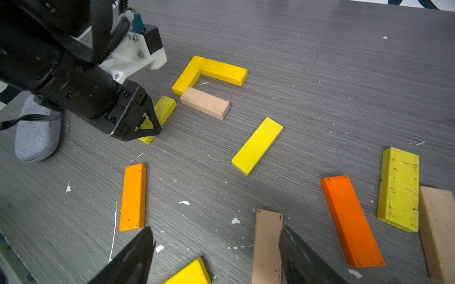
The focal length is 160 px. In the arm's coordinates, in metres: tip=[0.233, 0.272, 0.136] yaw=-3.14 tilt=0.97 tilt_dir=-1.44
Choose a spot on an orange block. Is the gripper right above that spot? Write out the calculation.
Orange block: pixel (362, 251)
Going straight down, the gripper lands at: (237, 234)
Gap right in the picture ≈ 0.131 m
Gap up in the picture ≈ -0.013 m
Picture right, in the arm's axes = (cos(yaw), sin(yaw)) = (cos(-3.14), sin(-3.14)) = (-1.000, -0.002)
Picture up, in the arm's axes = (-sin(yaw), cos(yaw)) = (0.002, -1.000)
Move = gap right × picture right + gap up × picture up = 0.131 × (-1.000, -0.002) + (-0.013) × (0.002, -1.000) = (-0.131, 0.013) m
New position = tip + move = (0.233, 0.272) + (-0.131, 0.013) = (0.102, 0.285) m
Distance to move = √((-0.131)² + 0.013²) = 0.132 m
Lined up (within 0.02 m)? 0.132 ≥ 0.02, so no
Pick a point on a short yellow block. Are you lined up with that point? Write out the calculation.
Short yellow block: pixel (233, 74)
Going straight down, the gripper lands at: (237, 234)
Gap right in the picture ≈ 0.003 m
Gap up in the picture ≈ 0.248 m
Picture right, in the arm's axes = (cos(yaw), sin(yaw)) = (cos(-3.14), sin(-3.14)) = (-1.000, -0.002)
Picture up, in the arm's axes = (-sin(yaw), cos(yaw)) = (0.002, -1.000)
Move = gap right × picture right + gap up × picture up = 0.003 × (-1.000, -0.002) + 0.248 × (0.002, -1.000) = (-0.003, -0.248) m
New position = tip + move = (0.233, 0.272) + (-0.003, -0.248) = (0.230, 0.024) m
Distance to move = √((-0.003)² + (-0.248)²) = 0.248 m
Lined up (within 0.02 m)? 0.248 ≥ 0.02, so no
